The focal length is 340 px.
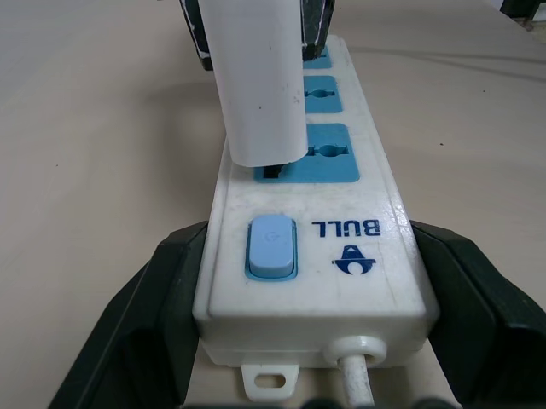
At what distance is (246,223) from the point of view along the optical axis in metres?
0.09

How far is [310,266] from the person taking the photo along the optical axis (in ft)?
0.27

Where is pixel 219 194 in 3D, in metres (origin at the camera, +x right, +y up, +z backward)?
(-0.016, 0.003, -0.101)

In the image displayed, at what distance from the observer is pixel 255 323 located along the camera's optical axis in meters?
0.08

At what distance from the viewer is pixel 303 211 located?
9.4cm

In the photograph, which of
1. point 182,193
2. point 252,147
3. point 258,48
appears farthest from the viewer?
point 182,193

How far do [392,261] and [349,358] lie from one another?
25 millimetres

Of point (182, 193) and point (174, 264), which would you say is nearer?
point (174, 264)

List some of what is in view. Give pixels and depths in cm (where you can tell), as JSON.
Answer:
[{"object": "pale blue rocker switch", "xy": [270, 247], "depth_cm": 8.3}, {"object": "thin white cord", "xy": [357, 375]}]

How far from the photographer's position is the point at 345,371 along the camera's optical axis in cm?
7.8

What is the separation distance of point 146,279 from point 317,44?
67mm

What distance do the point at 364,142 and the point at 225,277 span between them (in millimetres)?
68

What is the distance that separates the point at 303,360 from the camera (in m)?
0.09

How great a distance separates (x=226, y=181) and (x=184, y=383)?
5.7 centimetres

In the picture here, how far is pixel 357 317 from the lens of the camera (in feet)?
0.24

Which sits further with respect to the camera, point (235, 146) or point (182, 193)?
point (182, 193)

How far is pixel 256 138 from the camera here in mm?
90

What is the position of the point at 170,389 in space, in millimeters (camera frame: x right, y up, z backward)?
(-21, -38, -68)
